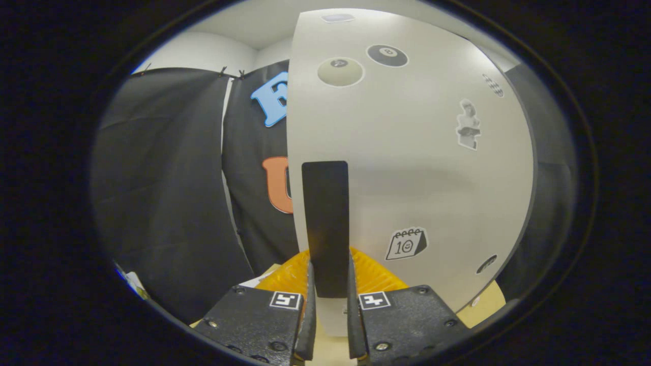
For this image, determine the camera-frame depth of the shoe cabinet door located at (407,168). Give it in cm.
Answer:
It's roughly 15.3 cm from the lens.
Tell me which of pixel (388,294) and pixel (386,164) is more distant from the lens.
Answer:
That would be pixel (386,164).
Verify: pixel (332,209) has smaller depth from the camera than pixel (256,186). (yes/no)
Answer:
Yes
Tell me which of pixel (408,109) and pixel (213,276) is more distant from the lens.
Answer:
I think pixel (213,276).
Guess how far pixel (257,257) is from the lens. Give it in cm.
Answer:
Depth: 90.4 cm.
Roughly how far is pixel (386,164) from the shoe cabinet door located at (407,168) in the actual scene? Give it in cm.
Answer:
Estimated: 2.2 cm.
